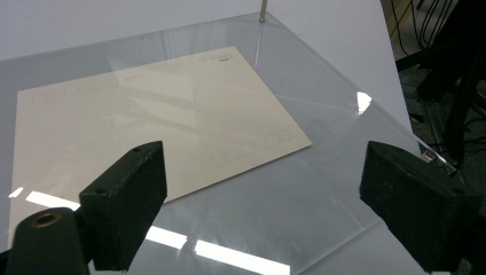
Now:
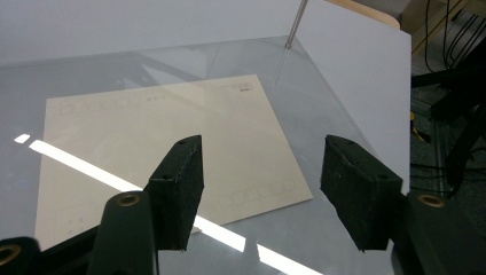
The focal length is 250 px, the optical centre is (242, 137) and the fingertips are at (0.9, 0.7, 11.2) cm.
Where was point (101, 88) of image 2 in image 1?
[76, 76]
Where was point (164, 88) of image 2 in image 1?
[142, 68]
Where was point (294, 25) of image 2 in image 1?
[263, 1]
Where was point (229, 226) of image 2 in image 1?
[227, 182]
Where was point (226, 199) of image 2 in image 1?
[220, 157]
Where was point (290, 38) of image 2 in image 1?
[262, 12]
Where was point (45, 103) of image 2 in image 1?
[16, 95]
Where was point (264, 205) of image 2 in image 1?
[261, 157]
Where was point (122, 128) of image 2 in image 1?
[100, 108]
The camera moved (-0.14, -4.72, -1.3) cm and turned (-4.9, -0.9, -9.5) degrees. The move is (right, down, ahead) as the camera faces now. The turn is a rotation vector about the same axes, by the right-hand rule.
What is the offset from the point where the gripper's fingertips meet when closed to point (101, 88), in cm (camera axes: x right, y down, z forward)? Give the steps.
Match in image 1: (76, 76)
Lens distortion: small
Without the rotation = (76, 76) rotated by (4.9, 0.9, 9.5) degrees = (91, 27)
Shift in y = 27 − 88 = -61 px
Pixels from centre = 27 − 137 = -110 px
Depth = (focal length × move down − pixels from centre × move ahead) / shift = (250 × (-4.72) − (-110) × (-1.3)) / (-61) = (-1180 − 143) / (-61) = -1323 / (-61) = 21.7 cm
Right of the camera = (x − centre x) × depth / focal length = (101 − 242) × 21.7 / 250 = -12.2 cm
Down from the camera = (y − centre y) × depth / focal length = (88 − 137) × 21.7 / 250 = -4.3 cm
Offset = (right, down, depth) − fingertips = (-12.2, -4.3, 21.7) − (0.9, 0.7, 11.2) = (-13.1, -5.0, 10.5) cm
Between the fingers? no
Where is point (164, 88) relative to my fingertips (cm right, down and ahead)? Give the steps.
Match in image 1: (142, 68)
Lens distortion: small
Without the rotation = (142, 68) rotated by (4.9, 0.9, 9.5) degrees = (158, 29)
Shift in y = 29 − 88 = -59 px
Pixels from centre = 29 − 137 = -108 px
Depth = (focal length × move down − pixels from centre × move ahead) / shift = (250 × (-4.72) − (-108) × (-1.3)) / (-59) = (-1180 − 140.4) / (-59) = -1320.4 / (-59) = 22.4 cm
Right of the camera = (x − centre x) × depth / focal length = (164 − 242) × 22.4 / 250 = -7.0 cm
Down from the camera = (y − centre y) × depth / focal length = (88 − 137) × 22.4 / 250 = -4.4 cm
Offset = (right, down, depth) − fingertips = (-7.0, -4.4, 22.4) − (0.9, 0.7, 11.2) = (-7.9, -5.1, 11.2) cm
Between the fingers? no
